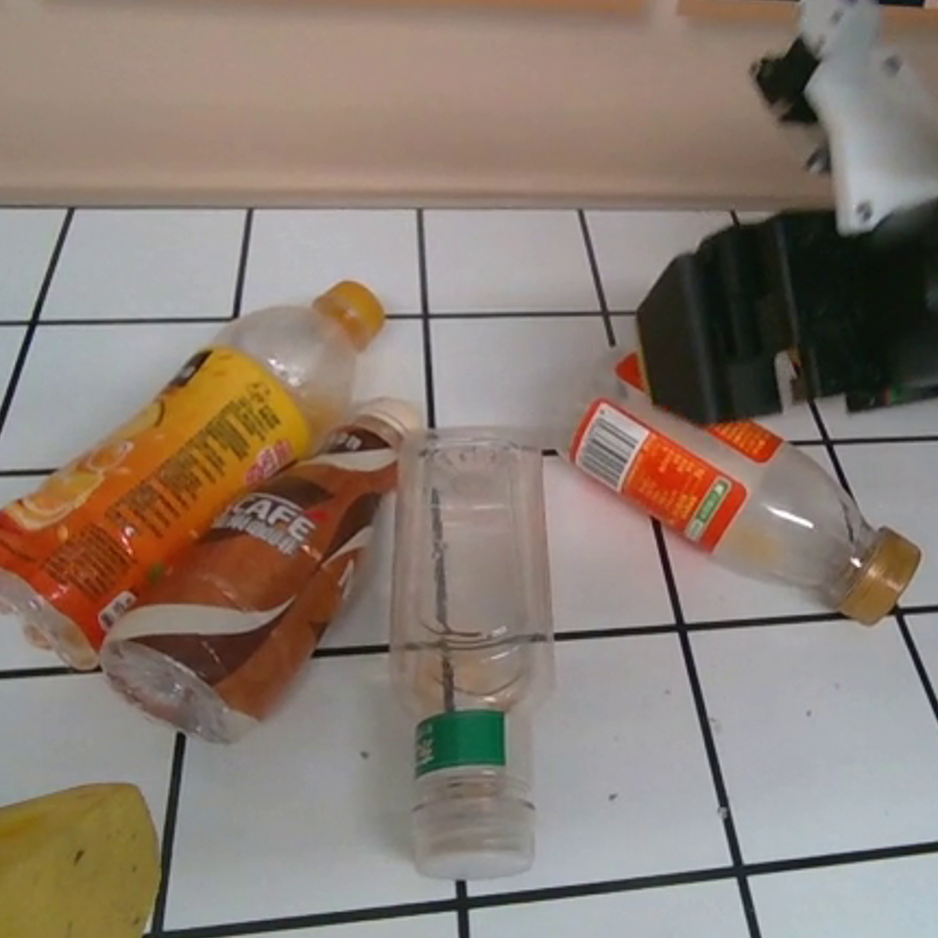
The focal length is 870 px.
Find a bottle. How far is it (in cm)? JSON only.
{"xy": [64, 559], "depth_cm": 29.3}
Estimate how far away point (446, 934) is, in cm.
28.8
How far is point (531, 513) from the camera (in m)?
0.395
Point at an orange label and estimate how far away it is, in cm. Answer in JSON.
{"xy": [655, 472], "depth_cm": 35.8}
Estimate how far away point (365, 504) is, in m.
0.348
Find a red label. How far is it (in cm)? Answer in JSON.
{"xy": [755, 443], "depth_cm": 35.5}
